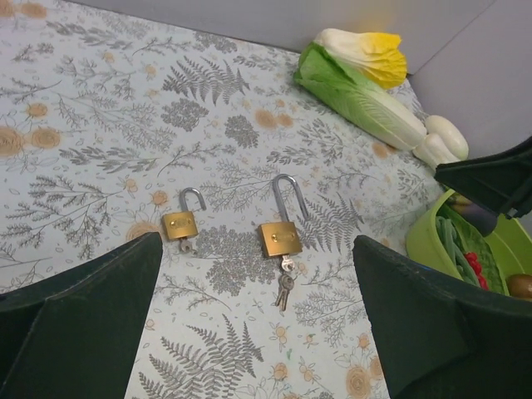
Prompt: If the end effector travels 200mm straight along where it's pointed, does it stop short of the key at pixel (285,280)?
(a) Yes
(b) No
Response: (b) No

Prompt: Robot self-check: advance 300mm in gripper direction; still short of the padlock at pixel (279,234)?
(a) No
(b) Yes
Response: (a) No

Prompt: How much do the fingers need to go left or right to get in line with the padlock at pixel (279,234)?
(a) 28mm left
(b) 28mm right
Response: (b) 28mm right

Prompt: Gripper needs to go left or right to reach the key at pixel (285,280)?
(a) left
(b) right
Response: (b) right

